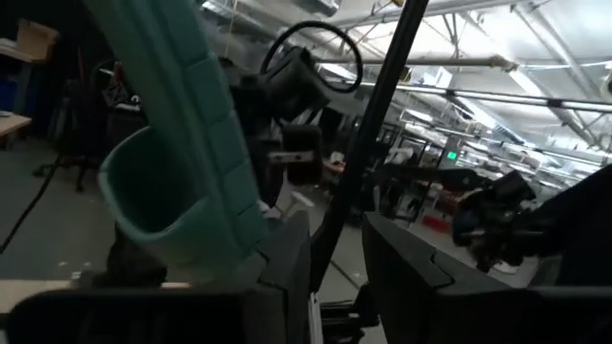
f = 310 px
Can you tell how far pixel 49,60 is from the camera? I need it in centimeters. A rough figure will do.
345 centimeters
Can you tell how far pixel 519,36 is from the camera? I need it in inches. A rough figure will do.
133 inches
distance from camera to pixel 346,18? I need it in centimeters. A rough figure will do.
409 centimeters
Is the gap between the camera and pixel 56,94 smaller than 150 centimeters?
no
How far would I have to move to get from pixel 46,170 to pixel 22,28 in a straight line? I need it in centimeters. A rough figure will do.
163 centimeters
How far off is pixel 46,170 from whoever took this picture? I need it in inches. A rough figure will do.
120 inches
